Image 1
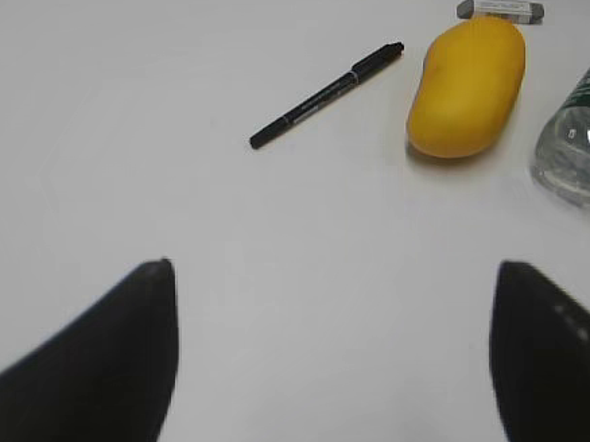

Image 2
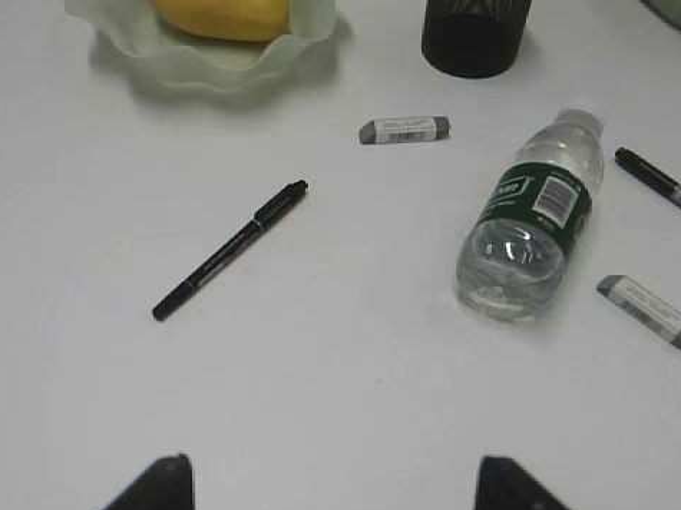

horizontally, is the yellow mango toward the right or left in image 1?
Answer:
right
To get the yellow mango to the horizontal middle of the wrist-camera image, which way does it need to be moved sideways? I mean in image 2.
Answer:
right
